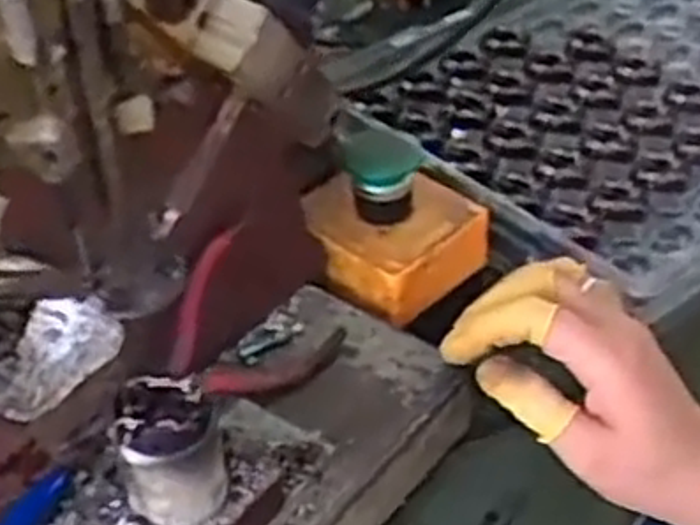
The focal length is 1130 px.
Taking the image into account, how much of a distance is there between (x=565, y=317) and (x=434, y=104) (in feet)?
0.826

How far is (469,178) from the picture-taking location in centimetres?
61.6

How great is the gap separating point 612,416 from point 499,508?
0.071m

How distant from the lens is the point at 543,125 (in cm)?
66.7

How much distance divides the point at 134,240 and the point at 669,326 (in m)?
0.316

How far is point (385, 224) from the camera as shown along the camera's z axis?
0.552 metres

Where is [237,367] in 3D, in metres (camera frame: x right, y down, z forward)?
(-0.049, 0.046, 0.494)

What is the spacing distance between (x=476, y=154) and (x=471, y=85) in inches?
2.81

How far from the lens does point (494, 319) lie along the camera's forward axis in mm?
469

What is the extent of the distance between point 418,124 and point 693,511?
294 mm

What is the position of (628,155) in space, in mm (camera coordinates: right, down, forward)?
(159, -61, 643)

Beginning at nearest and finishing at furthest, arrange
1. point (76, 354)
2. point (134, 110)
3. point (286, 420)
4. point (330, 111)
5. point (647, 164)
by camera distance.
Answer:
point (134, 110), point (330, 111), point (76, 354), point (286, 420), point (647, 164)

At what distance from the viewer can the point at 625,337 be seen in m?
0.473

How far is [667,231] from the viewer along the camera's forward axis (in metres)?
0.606

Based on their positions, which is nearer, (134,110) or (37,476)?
(134,110)

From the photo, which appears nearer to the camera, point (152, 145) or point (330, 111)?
point (152, 145)

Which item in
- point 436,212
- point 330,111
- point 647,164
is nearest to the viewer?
point 330,111

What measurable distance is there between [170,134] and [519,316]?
19.5 centimetres

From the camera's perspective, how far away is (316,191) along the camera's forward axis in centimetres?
55.8

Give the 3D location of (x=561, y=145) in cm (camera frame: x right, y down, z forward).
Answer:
(12.2, -6.7, 65.0)

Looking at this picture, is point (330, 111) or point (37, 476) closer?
point (330, 111)

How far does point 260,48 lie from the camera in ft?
1.062

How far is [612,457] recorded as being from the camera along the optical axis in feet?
1.515
